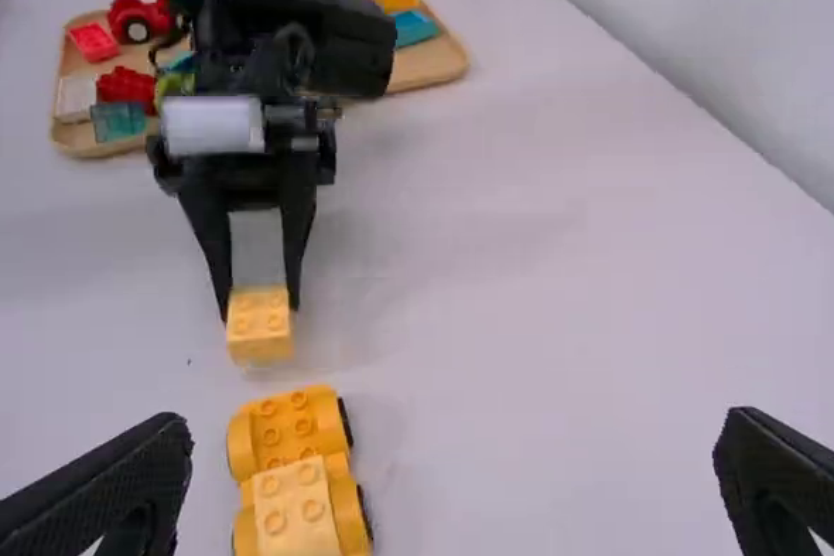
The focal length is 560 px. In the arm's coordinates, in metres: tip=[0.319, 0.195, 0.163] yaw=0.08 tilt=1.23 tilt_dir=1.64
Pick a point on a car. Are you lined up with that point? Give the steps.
Car: pixel (287, 426)
Spot straight below the gripper: below the picture
Gap right in the picture ≈ -0.083 m
Gap up in the picture ≈ 0.089 m
Picture right, in the arm's axes = (cos(yaw), sin(yaw)) = (cos(0.08), sin(0.08)) = (0.997, 0.080)
Picture up, in the arm's axes = (-sin(yaw), cos(yaw)) = (-0.080, 0.997)
Move = gap right * picture right + gap up * picture up = -0.083 * (0.997, 0.080) + 0.089 * (-0.080, 0.997) = (-0.090, 0.082) m
New position = tip + move = (0.319, 0.195) + (-0.090, 0.082) = (0.229, 0.277) m
Length of the move = sqrt((-0.090)^2 + 0.082^2) = 0.122 m
Lined up (within 0.02 m)? 0.122 >= 0.02, so no
